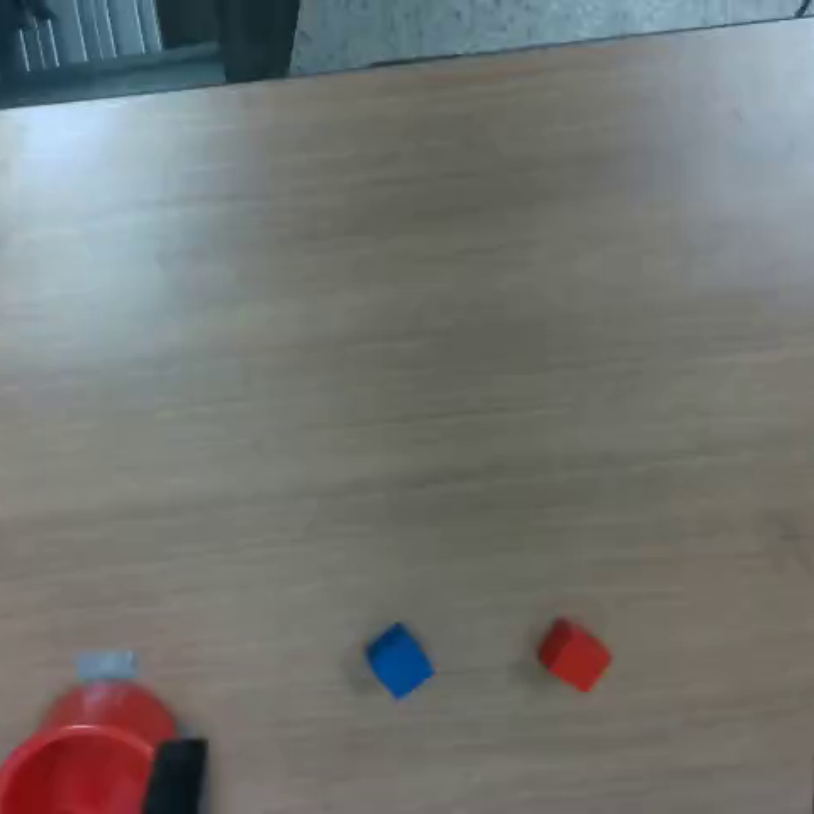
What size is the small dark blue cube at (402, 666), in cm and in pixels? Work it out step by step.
True span ≈ 3.2 cm
Opposite edges: (379, 638), (418, 685)
Span in the image = √((418 − 379)² + (685 − 638)²) = 61 px
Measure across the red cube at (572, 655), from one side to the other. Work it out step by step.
True span ≈ 2.8 cm
Opposite edges: (558, 677), (587, 633)
Span in the image = √((587 − 558)² + (677 − 633)²) = 53 px
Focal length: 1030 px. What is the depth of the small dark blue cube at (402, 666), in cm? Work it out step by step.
Distance = focal length × true span / span in the image = 1030 × 3.2 / 61 = 54.0 cm
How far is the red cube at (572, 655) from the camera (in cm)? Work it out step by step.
Distance = focal length × true span / span in the image = 1030 × 2.8 / 53 = 54.4 cm
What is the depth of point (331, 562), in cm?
56.8
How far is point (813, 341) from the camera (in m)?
0.56
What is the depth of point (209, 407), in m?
0.55
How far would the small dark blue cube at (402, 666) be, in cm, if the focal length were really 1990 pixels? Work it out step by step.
Distance = focal length × true span / span in the image = 1990 × 3.2 / 61 = 104.4 cm
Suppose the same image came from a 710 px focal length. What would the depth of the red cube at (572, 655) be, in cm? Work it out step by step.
Distance = focal length × true span / span in the image = 710 × 2.8 / 53 = 37.5 cm
